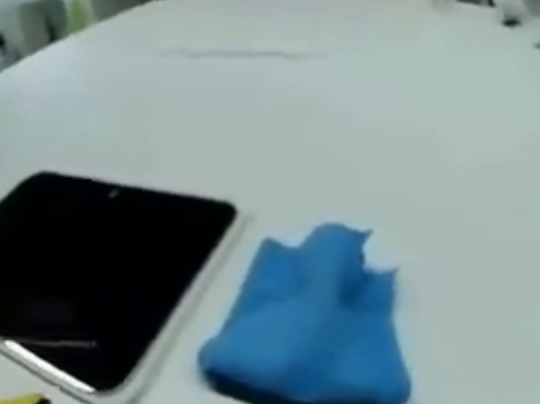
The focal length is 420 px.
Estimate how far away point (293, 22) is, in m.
0.737
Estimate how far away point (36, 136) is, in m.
0.443
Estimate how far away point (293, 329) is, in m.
0.191
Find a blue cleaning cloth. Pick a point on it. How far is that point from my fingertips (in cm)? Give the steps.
Where the fingertips would meet: pixel (310, 390), depth: about 12.8 cm
Blue cleaning cloth: pixel (305, 341), depth: about 18.4 cm
Forward = object depth - fingertip depth = 18.4 - 12.8 = 5.6 cm
Right of the fingertips: about 0.2 cm
Down from the fingertips: about 0.0 cm
Distance = sqrt(forward^2 + right^2 + down^2) = sqrt(5.6^2 + 0.2^2 + 0.0^2) = 5.6 cm
